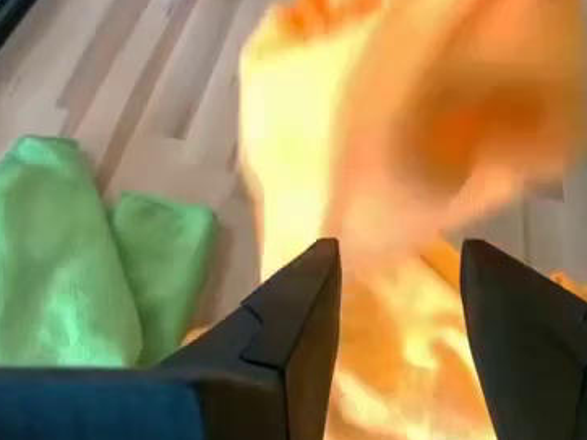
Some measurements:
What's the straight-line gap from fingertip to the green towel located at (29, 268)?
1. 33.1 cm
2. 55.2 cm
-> 1
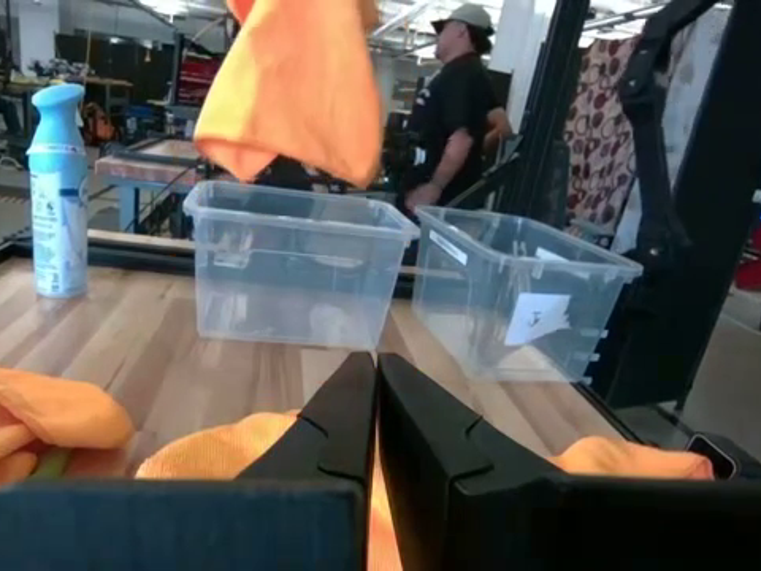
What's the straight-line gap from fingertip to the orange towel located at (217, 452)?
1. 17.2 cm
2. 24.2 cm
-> 2
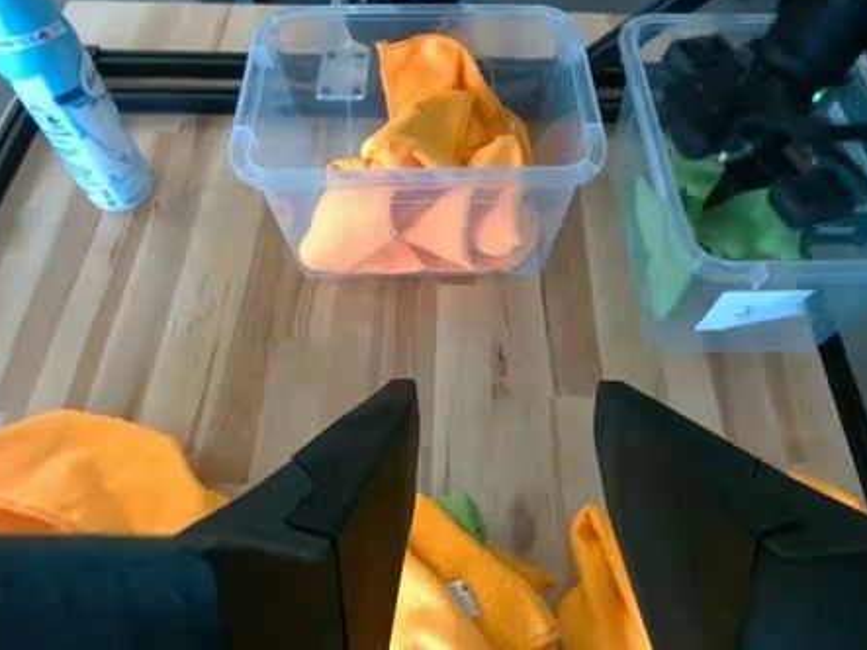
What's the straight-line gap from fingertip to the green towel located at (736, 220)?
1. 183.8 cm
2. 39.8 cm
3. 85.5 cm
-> 2
